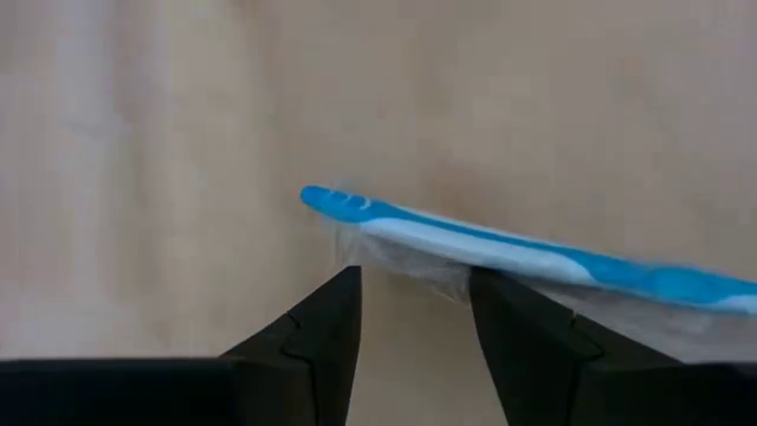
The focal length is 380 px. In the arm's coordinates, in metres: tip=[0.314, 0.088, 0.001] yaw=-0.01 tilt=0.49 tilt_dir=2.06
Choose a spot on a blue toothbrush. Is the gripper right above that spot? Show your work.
Blue toothbrush: at (509, 251)
Where the gripper would land: (417, 278)
Gap right in the image ~ 0.025 m
Gap up in the image ~ 0.008 m
Image right, in the arm's axes = (cos(yaw), sin(yaw)) = (cos(-0.01), sin(-0.01)) = (1.000, -0.010)
Image up, in the arm's axes = (-sin(yaw), cos(yaw)) = (0.010, 1.000)
Move = gap right * image right + gap up * image up = 0.025 * (1.000, -0.010) + 0.008 * (0.010, 1.000) = (0.025, 0.008) m
Target = tip + move = (0.314, 0.088) + (0.025, 0.008) = (0.339, 0.096) m
Distance to move = sqrt(0.025**2 + 0.008**2) = 0.026 m
Lined up (within 0.02 m)? 0.026 >= 0.02, so no
